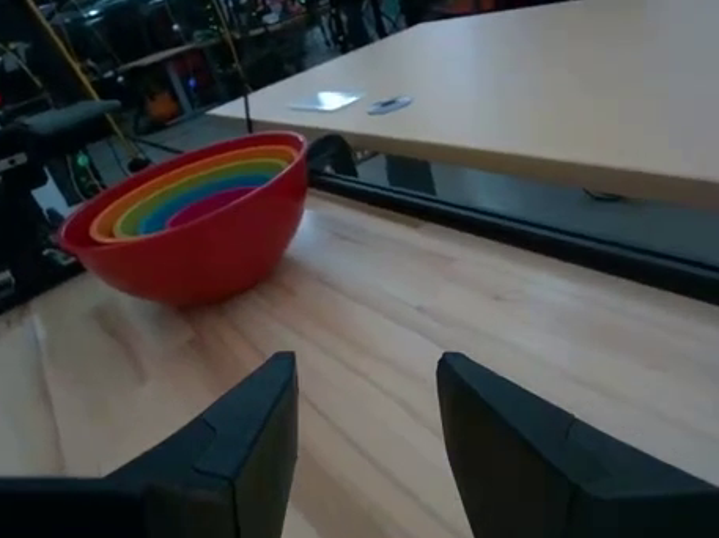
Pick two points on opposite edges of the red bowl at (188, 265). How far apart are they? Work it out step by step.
Real size ~ 20.5 cm
Edges: (84, 264), (304, 194)
Apparent size = sqrt((304 - 84)**2 + (264 - 194)**2) = 231 px
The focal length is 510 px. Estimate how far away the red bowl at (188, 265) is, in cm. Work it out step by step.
Distance from the camera = focal length * real size / apparent size = 510 * 20.5 / 231 = 45.3 cm
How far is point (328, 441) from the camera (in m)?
0.32
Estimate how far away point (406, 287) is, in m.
0.44
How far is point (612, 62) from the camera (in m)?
0.69
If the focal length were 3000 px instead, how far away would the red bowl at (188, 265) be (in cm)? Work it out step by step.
Distance from the camera = focal length * real size / apparent size = 3000 * 20.5 / 231 = 266.2 cm
